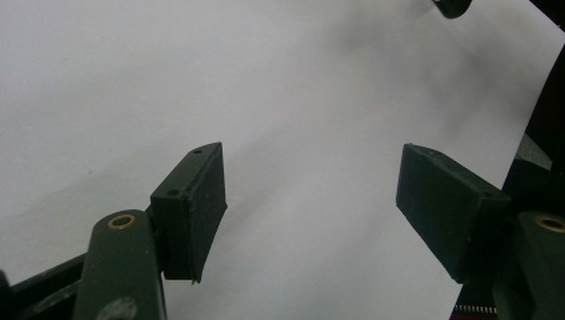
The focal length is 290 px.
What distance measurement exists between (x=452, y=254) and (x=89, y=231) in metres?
0.139

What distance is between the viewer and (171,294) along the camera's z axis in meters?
0.126

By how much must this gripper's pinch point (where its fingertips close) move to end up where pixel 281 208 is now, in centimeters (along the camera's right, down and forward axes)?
(-1.0, 2.5, 4.8)

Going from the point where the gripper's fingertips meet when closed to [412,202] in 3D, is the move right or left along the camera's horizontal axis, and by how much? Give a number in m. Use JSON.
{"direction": "right", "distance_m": 0.036}

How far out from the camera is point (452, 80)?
270 millimetres

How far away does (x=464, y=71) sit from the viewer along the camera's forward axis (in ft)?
0.936

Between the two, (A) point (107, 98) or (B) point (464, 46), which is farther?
(B) point (464, 46)

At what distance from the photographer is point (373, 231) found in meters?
0.174

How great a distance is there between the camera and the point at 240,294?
135 millimetres

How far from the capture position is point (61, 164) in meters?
0.132

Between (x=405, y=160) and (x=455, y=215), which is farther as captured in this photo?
(x=405, y=160)

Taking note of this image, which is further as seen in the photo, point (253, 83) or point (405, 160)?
point (253, 83)

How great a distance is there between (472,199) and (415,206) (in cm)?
2.7

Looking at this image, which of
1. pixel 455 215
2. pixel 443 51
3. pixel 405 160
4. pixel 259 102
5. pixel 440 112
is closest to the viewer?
pixel 455 215

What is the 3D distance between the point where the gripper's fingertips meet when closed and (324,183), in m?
0.067

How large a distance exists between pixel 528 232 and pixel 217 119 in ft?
0.477

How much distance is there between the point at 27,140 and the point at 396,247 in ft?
0.657

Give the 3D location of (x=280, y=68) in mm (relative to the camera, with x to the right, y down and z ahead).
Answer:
(-1, -64, 201)

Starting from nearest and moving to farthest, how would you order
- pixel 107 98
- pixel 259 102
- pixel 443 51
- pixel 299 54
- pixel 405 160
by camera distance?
1. pixel 405 160
2. pixel 107 98
3. pixel 259 102
4. pixel 299 54
5. pixel 443 51

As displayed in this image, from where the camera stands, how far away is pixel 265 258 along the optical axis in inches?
5.75

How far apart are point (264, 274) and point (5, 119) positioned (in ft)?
0.458

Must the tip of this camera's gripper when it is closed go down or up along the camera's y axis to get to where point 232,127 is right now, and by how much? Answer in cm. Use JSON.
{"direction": "up", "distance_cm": 2.1}

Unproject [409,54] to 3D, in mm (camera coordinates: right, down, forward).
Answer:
(117, -98, 264)

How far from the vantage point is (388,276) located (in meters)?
0.165

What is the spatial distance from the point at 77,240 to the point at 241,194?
7.5cm

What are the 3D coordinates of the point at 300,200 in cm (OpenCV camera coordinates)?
(1.0, 2.3, 16.6)

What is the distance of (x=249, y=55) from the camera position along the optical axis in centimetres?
19.7
